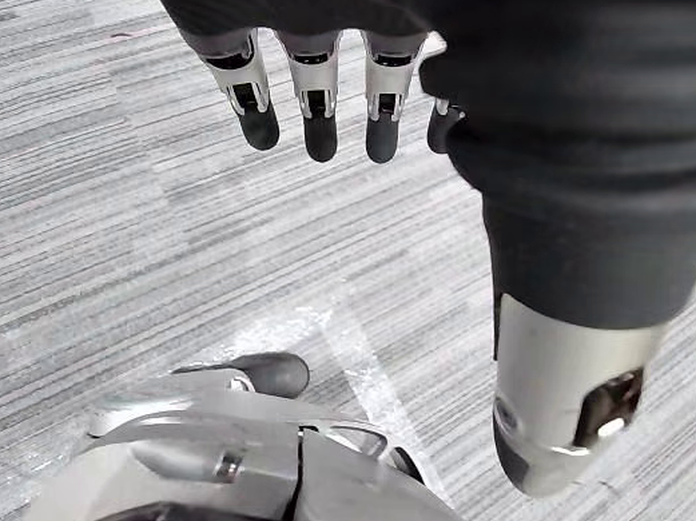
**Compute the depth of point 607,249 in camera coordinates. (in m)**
0.059 m

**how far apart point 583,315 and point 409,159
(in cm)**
57.6 cm

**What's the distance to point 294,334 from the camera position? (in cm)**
54.2 cm

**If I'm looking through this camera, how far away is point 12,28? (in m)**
0.552 m

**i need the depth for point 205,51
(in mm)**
116 mm

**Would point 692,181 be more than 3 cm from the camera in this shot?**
yes

